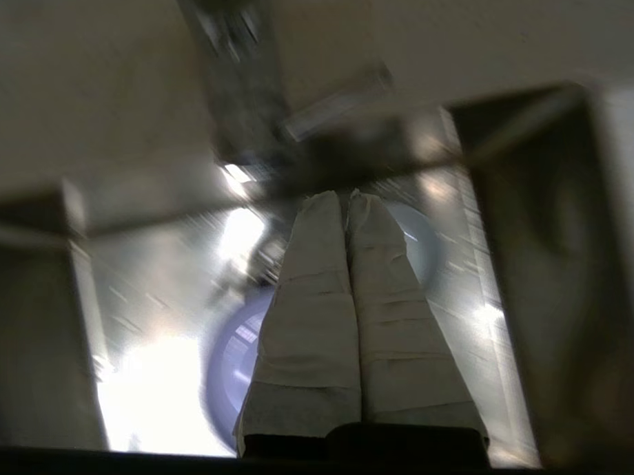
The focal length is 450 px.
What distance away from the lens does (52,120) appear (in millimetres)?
303

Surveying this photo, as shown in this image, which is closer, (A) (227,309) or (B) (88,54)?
(B) (88,54)

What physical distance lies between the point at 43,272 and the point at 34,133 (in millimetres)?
184

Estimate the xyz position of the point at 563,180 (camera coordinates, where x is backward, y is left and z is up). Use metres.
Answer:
(-0.372, -0.202, 0.047)

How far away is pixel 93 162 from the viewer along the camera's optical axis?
0.308 metres

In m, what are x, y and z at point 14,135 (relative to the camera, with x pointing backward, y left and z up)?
(-0.302, 0.214, 0.072)

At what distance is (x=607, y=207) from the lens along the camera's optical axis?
1.095 feet

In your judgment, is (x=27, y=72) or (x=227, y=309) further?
(x=227, y=309)

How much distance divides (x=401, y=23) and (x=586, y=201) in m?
0.197

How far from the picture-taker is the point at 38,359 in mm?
399

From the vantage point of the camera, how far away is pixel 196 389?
497 mm

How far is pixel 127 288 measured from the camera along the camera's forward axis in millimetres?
495

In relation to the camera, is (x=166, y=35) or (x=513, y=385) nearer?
(x=166, y=35)

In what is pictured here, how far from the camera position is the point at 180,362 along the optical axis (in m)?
0.498

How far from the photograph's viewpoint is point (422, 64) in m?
0.324

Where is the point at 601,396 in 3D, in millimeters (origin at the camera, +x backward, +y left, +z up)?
(-382, -240, -134)

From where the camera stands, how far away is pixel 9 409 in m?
0.351

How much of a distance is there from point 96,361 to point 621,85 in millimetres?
558

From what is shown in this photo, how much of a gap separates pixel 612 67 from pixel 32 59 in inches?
16.48

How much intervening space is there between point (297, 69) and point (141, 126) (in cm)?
11.9

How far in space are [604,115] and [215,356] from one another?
0.416m
